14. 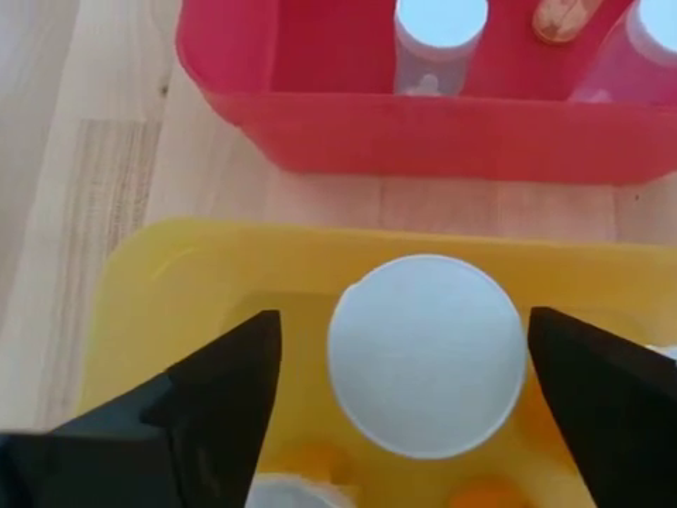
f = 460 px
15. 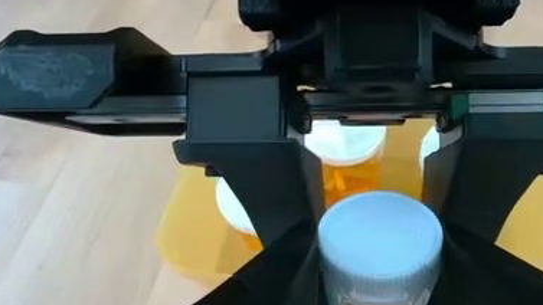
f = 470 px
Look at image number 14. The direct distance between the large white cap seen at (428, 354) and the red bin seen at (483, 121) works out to 7 centimeters.
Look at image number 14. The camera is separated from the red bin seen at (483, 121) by 13 centimeters.
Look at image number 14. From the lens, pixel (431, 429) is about 10 centimeters away.
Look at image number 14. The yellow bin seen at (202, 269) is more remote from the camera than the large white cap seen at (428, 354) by 4 centimeters.
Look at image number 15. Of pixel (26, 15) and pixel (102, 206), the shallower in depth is pixel (102, 206).
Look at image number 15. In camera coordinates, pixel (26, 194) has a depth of 33 centimeters.
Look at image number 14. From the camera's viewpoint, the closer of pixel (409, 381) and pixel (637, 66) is pixel (409, 381).
